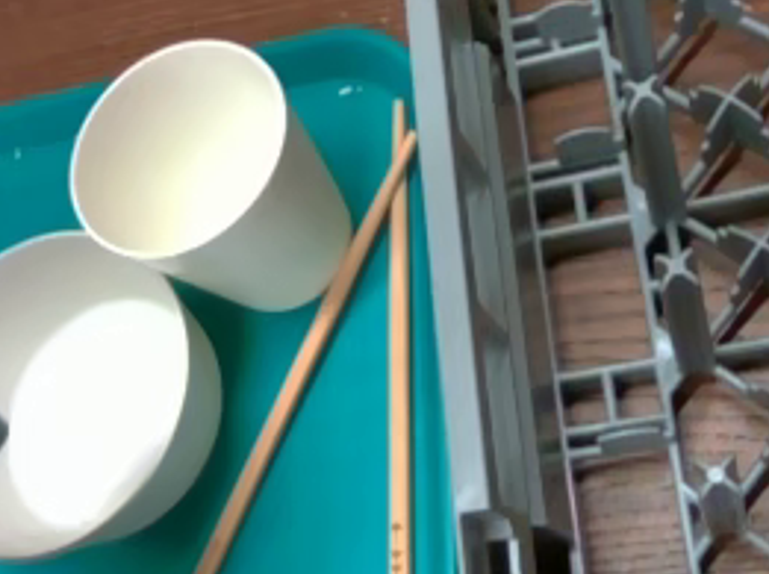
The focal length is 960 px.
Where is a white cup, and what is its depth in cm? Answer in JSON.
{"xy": [201, 189], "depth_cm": 34.4}
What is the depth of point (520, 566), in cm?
23.0
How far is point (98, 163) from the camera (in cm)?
31.4
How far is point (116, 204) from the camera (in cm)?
31.6
